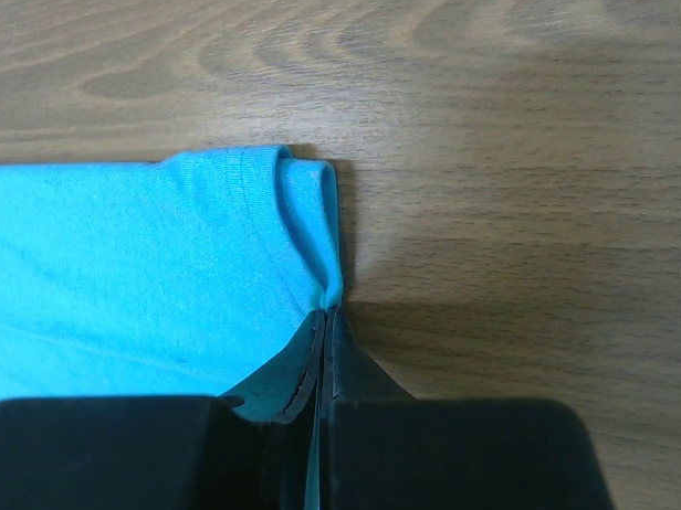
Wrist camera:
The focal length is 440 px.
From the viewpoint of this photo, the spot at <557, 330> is 128 mm away.
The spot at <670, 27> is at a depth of 102 mm.
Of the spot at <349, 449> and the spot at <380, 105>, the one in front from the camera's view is the spot at <349, 449>.
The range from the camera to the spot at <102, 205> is 174 mm.
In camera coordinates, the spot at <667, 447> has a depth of 125 mm.
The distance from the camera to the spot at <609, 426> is 129 mm.
